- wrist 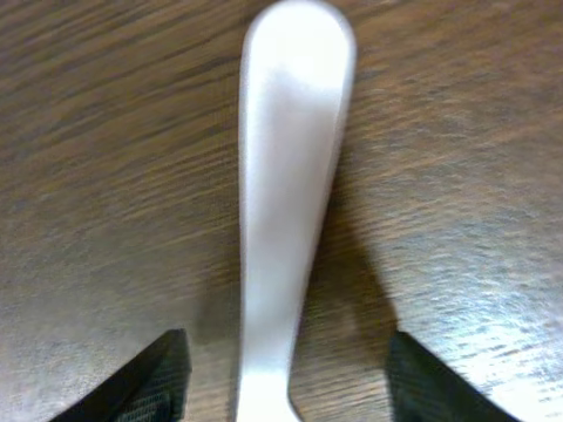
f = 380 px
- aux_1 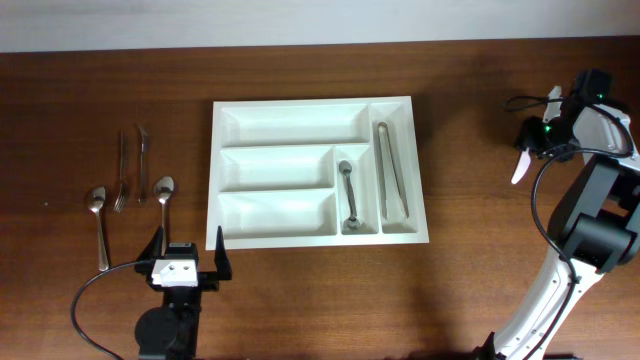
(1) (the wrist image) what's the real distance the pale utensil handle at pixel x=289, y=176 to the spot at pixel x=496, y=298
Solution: 5.9cm.
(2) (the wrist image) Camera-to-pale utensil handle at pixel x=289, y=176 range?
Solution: 8.9cm.
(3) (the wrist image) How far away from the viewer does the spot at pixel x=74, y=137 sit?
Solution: 9.5cm.
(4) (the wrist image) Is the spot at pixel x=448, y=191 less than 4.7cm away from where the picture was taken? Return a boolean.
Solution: False
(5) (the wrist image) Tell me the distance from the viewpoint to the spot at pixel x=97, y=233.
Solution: 10.0cm.
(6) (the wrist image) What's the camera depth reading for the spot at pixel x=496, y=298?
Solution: 9.3cm.
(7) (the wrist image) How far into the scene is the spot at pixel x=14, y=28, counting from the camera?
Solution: 9.1cm.
